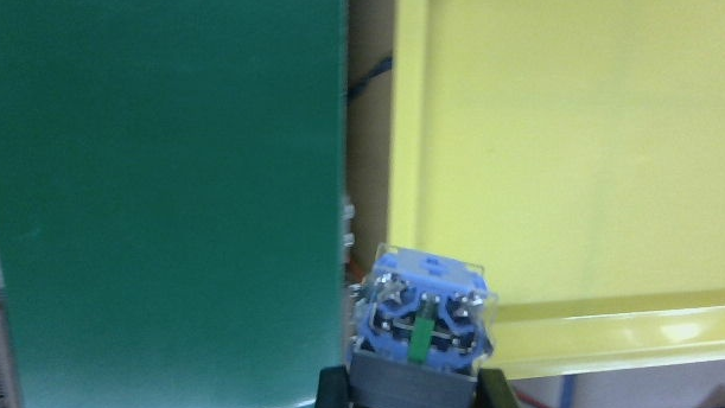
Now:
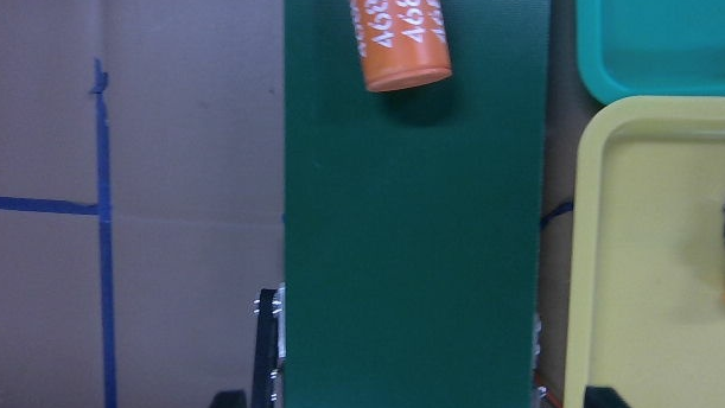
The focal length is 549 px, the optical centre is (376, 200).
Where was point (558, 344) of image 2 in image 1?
[381, 229]
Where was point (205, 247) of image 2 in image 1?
out of view
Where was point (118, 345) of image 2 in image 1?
out of view
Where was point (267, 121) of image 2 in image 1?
out of view
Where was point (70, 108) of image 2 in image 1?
out of view
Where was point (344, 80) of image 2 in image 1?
out of view
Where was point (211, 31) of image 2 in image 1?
out of view
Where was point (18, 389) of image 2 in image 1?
out of view
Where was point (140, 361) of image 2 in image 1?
out of view
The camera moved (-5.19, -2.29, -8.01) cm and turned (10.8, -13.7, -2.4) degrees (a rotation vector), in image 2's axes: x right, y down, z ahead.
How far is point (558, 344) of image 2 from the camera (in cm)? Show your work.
In image 1: (381, 229)
Lens distortion: small
Without the rotation = (381, 229) rotated by (-10.8, 13.7, 2.4) degrees = (514, 341)
Parallax in x = 514 − 558 = -44 px
Pixels from centre = 514 − 376 = 138 px
Depth = (focal length × move right − pixels from centre × move ahead) / parallax = (549 × (-5.19) − 138 × (-8.01)) / (-44) = (-2849.31 − (-1105.38)) / (-44) = -1743.93 / (-44) = 39.6 cm
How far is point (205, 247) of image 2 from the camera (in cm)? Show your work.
In image 1: out of view, so can't triangulate
Depth by eye ≈ 42.0 cm
